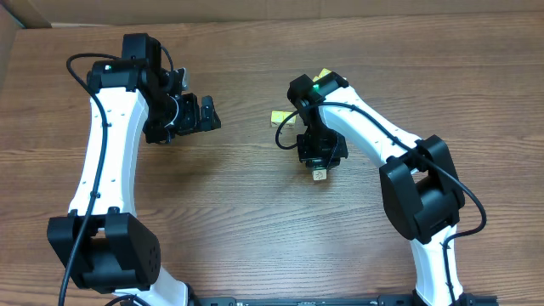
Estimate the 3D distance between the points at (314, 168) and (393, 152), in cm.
31.4
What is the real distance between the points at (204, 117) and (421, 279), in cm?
46.7
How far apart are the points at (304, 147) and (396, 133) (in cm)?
29.0
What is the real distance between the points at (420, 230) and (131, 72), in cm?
44.7
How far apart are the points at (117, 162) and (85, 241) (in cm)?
11.2
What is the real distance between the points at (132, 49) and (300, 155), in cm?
37.7
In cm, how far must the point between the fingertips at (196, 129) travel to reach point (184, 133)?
9.0
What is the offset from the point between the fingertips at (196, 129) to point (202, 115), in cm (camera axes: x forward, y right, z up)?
-8.8, 2.8, 2.1
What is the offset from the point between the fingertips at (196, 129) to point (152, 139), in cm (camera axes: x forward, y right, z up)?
-5.8, -7.3, -2.3
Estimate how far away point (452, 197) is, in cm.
52.7
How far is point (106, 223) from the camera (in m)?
0.42
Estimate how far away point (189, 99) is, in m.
0.70
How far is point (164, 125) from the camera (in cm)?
67.2
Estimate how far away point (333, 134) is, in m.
0.74
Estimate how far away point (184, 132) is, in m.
0.70
